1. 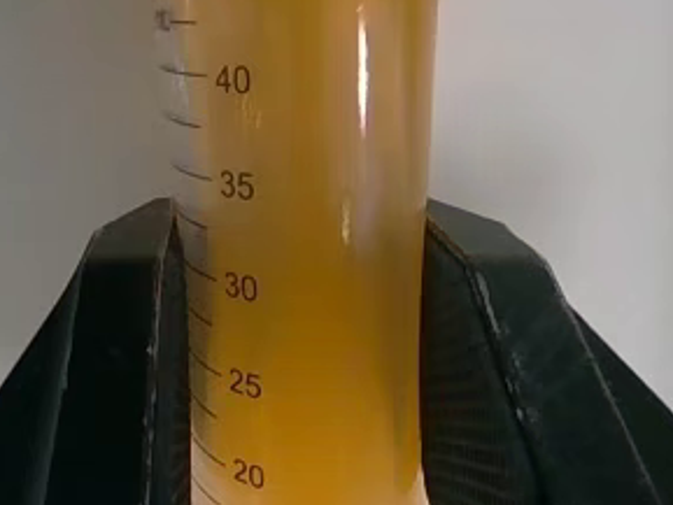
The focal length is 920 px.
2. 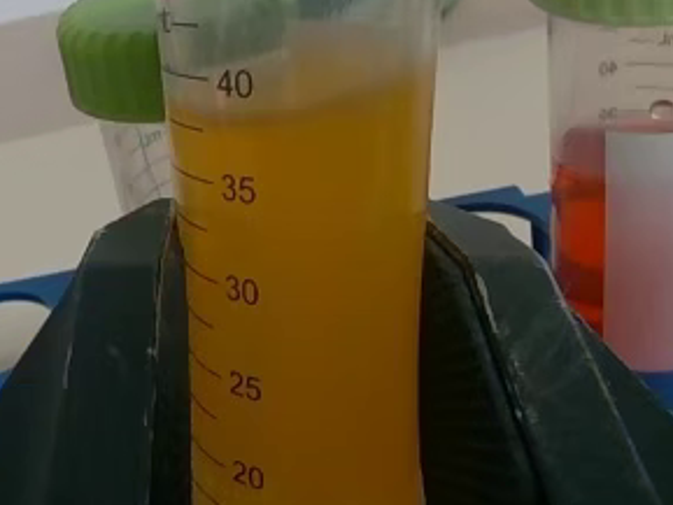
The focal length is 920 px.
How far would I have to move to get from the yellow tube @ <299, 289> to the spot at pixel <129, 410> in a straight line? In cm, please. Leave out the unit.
2.4
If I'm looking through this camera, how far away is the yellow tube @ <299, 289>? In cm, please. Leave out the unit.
8.4
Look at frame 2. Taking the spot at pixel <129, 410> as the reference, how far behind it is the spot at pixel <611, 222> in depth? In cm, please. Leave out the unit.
9.0
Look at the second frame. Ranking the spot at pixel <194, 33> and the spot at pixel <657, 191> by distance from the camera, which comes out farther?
spot at pixel <657, 191>
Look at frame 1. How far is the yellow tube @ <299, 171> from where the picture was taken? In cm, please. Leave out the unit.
8.0
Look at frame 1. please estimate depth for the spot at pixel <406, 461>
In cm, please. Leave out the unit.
9.5
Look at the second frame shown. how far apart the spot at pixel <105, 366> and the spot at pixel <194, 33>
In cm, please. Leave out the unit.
3.0
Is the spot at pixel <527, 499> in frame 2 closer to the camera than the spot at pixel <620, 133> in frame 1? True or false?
True
